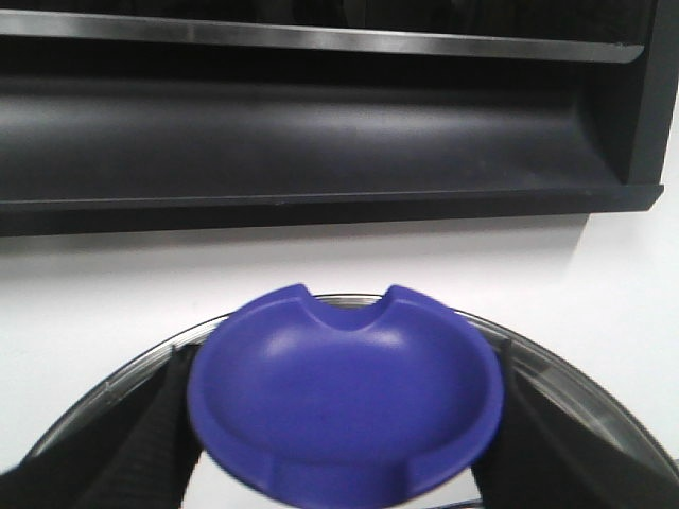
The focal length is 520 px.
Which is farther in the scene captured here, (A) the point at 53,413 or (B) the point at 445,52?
(A) the point at 53,413

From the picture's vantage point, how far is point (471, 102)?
43.4 centimetres

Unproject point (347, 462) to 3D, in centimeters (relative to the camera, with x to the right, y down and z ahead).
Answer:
(0.1, 3.9, 8.8)

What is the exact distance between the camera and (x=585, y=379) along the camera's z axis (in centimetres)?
20.2

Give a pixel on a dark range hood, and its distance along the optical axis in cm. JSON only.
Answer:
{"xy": [319, 127], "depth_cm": 39.5}

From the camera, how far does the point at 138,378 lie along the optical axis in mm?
173

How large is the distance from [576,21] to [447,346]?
411 millimetres

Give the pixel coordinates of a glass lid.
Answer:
(594, 393)

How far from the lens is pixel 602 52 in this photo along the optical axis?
40.8 cm

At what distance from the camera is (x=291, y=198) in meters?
0.36

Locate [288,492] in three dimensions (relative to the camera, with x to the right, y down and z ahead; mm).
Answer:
(-7, 35, 71)

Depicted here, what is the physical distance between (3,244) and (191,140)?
6.24 inches

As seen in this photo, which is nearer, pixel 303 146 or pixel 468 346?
pixel 468 346

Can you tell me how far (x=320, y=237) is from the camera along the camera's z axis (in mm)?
446

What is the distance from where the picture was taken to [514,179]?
42.6 centimetres

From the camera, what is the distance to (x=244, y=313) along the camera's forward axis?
0.11 meters

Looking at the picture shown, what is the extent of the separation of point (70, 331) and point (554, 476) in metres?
0.41

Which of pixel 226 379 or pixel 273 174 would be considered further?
pixel 273 174

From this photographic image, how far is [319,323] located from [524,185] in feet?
1.16
